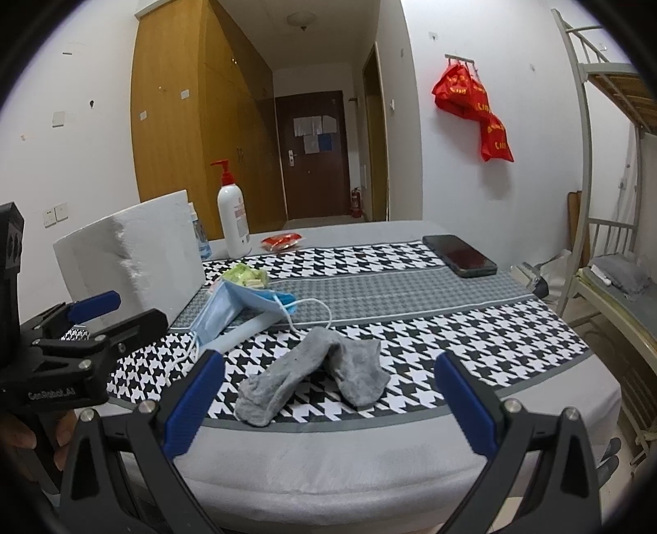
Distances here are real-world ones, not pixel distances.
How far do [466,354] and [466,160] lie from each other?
1.38 meters

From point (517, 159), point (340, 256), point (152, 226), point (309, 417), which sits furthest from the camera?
point (517, 159)

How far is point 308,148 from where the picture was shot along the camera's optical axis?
3444 millimetres

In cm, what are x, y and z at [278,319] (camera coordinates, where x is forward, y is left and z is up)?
(27.3, 5.6, -4.4)

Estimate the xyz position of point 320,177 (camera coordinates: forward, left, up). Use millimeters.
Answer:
(3655, 132, 1571)

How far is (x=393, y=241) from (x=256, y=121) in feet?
8.50

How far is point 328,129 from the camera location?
130.26 inches

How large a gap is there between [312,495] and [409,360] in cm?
14.0

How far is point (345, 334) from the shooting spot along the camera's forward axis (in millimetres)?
251

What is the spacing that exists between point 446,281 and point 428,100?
124.9 cm

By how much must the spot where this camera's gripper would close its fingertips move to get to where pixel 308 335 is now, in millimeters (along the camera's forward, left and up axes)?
(93, 19, -14)

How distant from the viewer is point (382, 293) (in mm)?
315

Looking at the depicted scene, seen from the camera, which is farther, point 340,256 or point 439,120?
point 439,120

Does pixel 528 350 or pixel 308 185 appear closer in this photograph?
pixel 528 350

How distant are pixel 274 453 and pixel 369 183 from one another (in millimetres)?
2988

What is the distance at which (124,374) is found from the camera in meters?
0.20

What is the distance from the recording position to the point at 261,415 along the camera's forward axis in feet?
0.53

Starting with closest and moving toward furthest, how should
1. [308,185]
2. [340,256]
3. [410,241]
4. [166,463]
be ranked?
[166,463] < [340,256] < [410,241] < [308,185]

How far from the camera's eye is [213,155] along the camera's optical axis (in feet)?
4.54

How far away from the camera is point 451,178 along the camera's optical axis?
121.7 centimetres

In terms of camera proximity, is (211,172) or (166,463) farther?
(211,172)

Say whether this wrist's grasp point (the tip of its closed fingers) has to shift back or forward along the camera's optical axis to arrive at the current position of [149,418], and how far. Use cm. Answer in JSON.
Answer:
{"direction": "back", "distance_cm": 7.4}

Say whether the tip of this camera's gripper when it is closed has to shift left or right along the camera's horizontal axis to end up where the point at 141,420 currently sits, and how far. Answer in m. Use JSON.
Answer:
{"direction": "left", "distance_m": 0.060}

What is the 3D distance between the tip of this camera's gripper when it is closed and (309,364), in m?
0.05

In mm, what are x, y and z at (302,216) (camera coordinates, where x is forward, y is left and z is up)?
(3923, 425, 1014)

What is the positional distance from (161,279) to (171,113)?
1.54m

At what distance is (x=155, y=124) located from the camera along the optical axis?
1.10 m
